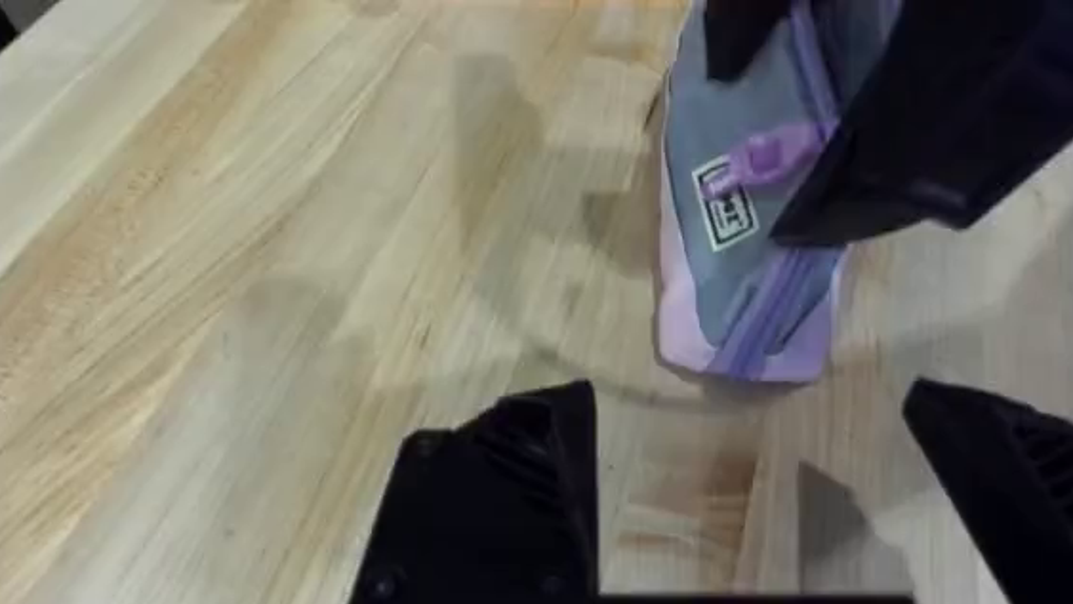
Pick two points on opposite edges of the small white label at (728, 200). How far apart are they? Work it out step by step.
Physical span ~ 1.9 cm
Edge pixels: (702, 211), (746, 193)
Apparent span = sqrt((746 - 702)**2 + (211 - 193)**2) = 48 px
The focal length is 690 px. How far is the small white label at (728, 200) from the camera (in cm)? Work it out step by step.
Depth = focal length * physical span / apparent span = 690 * 1.9 / 48 = 27.3 cm
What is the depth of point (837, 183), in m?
0.204
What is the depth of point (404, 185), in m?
0.329
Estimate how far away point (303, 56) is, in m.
0.363
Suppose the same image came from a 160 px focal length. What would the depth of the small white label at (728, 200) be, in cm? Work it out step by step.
Depth = focal length * physical span / apparent span = 160 * 1.9 / 48 = 6.3 cm
